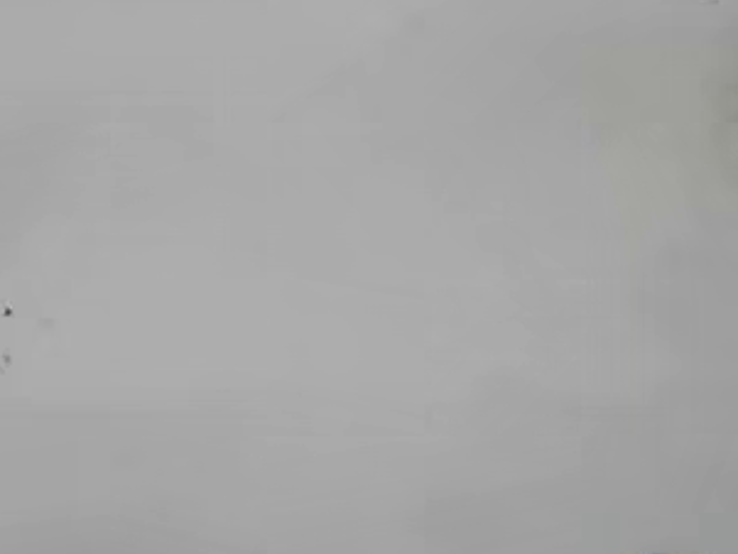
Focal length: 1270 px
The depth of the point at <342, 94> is 49 centimeters.
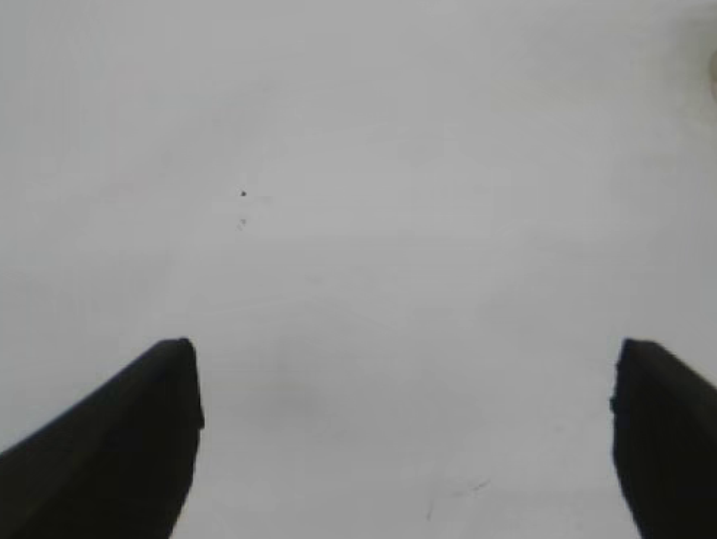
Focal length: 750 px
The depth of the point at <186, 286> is 40 centimeters.
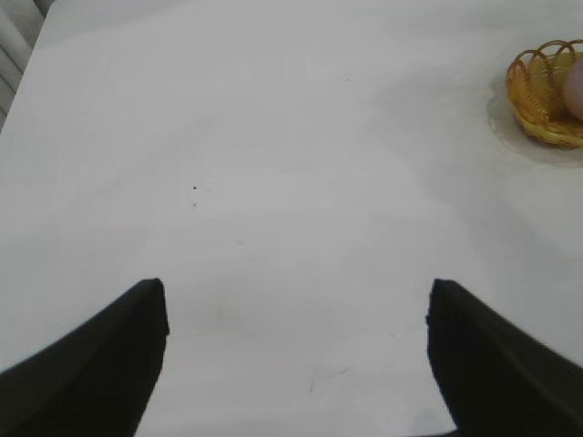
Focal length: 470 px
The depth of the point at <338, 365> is 33 centimeters.
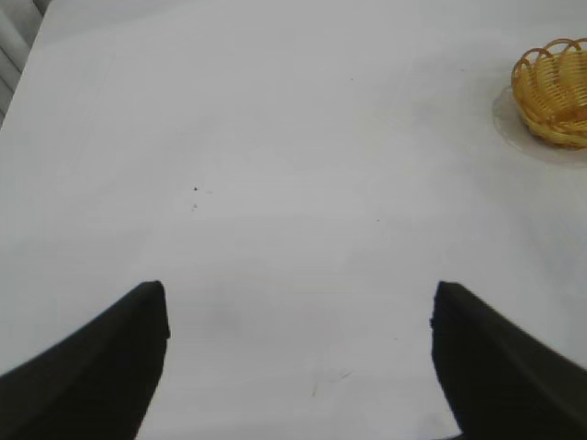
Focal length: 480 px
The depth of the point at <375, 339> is 34 centimeters.
